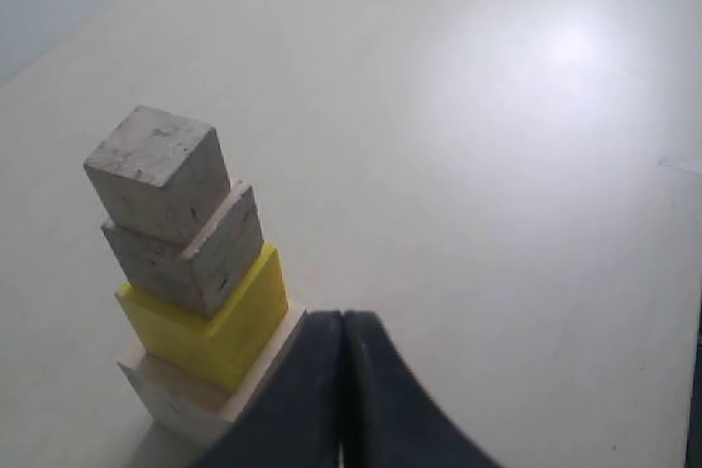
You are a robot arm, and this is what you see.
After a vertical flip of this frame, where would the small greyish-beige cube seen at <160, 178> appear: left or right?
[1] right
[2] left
[2] left

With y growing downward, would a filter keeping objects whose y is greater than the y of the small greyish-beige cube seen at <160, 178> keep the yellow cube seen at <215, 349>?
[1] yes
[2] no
[1] yes

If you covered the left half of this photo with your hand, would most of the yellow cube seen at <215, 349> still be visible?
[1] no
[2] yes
[1] no

